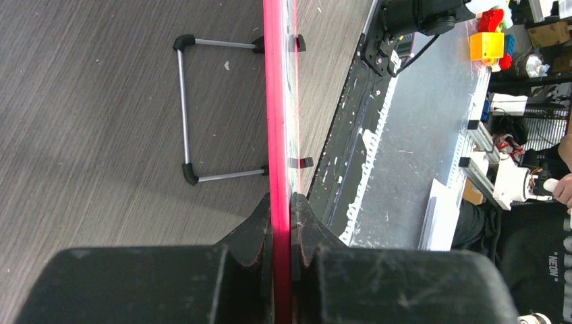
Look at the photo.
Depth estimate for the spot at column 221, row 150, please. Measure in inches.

14 in

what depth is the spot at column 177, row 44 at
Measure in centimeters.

30 cm

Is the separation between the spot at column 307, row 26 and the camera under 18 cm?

no

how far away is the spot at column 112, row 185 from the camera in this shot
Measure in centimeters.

28 cm

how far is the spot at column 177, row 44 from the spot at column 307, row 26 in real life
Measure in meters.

0.20 m

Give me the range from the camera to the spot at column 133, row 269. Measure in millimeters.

33 mm

